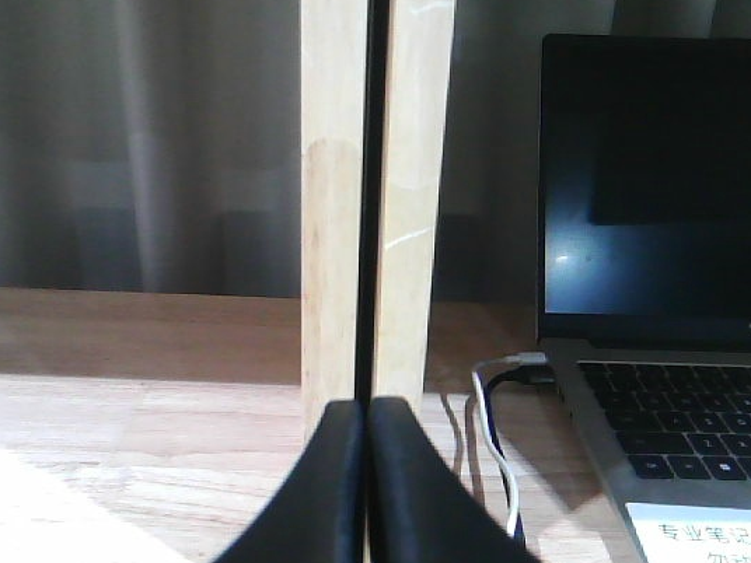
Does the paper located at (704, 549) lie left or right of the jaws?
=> Pretty sure it's right.
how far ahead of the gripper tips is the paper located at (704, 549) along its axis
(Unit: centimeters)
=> Close to 13.8 centimeters.
